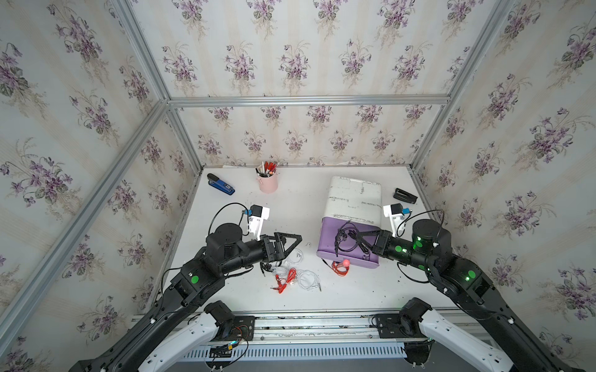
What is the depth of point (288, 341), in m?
0.728
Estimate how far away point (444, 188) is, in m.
1.058
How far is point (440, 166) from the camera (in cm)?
106.9
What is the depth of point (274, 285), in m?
0.841
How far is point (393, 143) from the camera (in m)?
1.173
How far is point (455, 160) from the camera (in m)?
0.981
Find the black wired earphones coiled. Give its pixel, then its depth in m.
(364, 251), 0.770 m
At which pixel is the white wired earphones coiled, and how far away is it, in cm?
(308, 279), 85.2 cm
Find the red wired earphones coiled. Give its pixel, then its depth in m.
(341, 268), 0.879 m
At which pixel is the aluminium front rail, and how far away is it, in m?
(272, 329), 0.761 m
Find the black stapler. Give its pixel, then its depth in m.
(399, 193), 1.093 m
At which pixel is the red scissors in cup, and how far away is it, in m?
(268, 166), 1.081 m
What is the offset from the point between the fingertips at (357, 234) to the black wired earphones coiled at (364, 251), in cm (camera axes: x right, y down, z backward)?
5.4, 8.2, -11.6
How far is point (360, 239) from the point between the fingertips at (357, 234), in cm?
2.0
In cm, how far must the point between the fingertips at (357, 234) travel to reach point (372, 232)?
5.2
